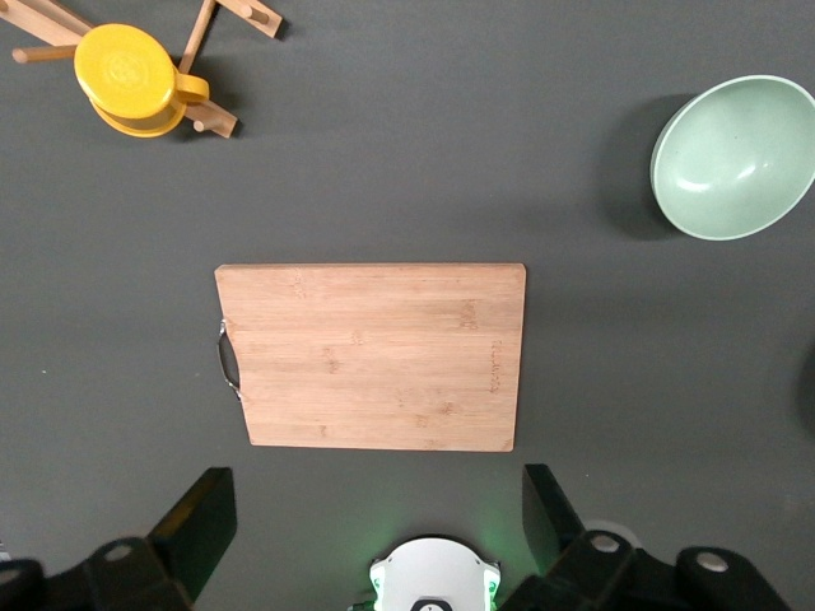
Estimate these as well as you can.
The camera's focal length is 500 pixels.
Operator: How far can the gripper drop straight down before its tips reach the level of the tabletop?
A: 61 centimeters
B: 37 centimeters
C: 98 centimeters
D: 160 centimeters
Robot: B
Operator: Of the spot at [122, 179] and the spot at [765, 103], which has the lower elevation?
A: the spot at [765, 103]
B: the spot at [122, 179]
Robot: B
